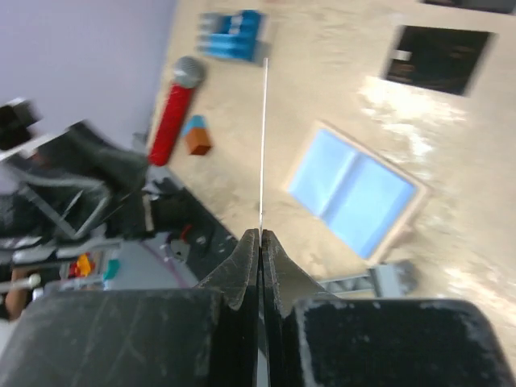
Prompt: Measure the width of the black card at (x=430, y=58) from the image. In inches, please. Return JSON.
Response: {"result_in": 2.1}

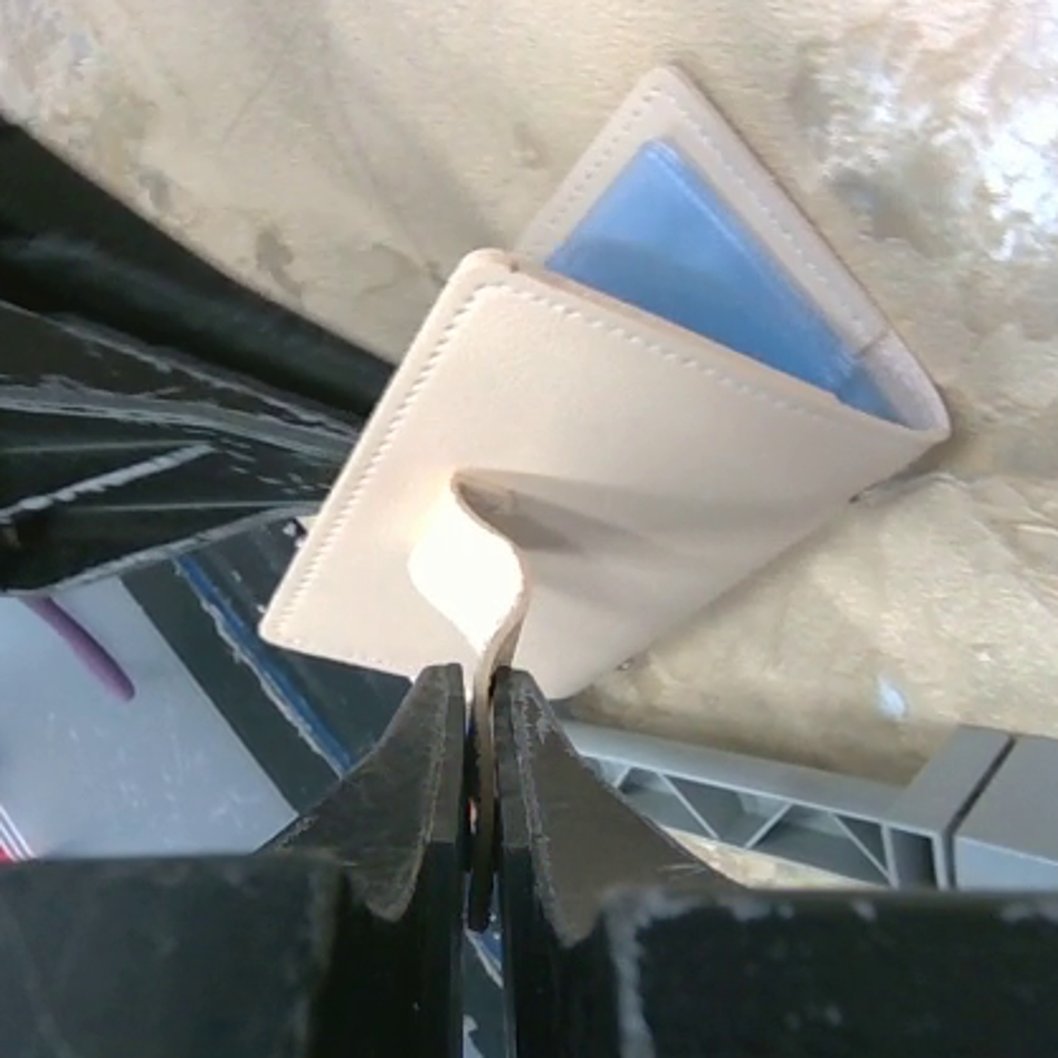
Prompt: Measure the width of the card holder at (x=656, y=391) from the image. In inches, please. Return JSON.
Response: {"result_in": 4.6}

